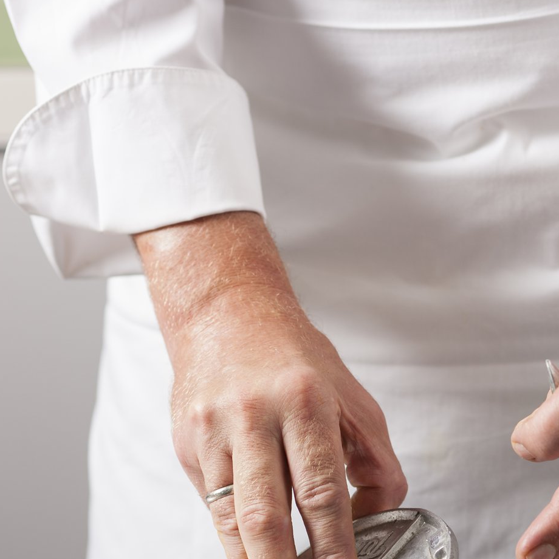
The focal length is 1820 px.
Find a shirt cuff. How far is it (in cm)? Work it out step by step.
Position in the image: (132, 162)
Endpoints: (17, 202), (249, 120)
Size in pixels = sqrt((249 - 17)^2 + (202 - 120)^2) = 246 px
Physical size: about 13.3 cm
Distance = focal length * physical size / size in pixels = 1820 * 13.3 / 246 = 98.4 cm
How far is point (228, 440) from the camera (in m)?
0.859
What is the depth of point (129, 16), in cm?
99.8
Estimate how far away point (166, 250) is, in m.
0.976
